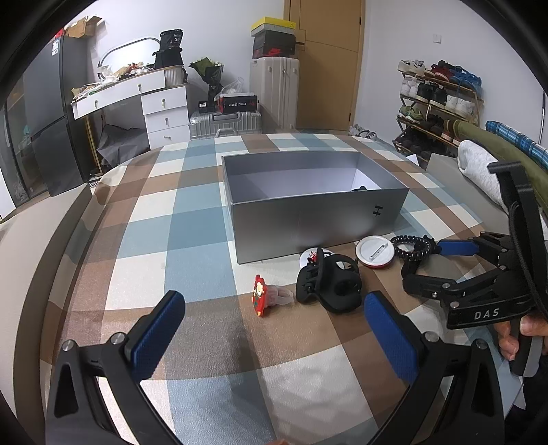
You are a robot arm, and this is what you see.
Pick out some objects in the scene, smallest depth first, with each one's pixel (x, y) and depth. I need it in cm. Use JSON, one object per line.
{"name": "red figurine clip", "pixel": [264, 296], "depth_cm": 14.3}
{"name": "gray cardboard box", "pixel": [281, 203], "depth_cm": 15.7}
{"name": "round pin badge", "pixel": [310, 253], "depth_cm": 19.2}
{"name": "round pin badge", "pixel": [374, 251], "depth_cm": 19.9}
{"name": "white drawer cabinet", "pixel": [169, 98], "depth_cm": 111.8}
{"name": "silver suitcase", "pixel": [202, 126], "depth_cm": 115.0}
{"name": "silver suitcase", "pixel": [274, 80], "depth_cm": 121.9}
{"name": "white drawer cabinet", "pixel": [174, 117], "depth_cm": 123.7}
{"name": "white drawer cabinet", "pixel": [157, 139], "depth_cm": 129.8}

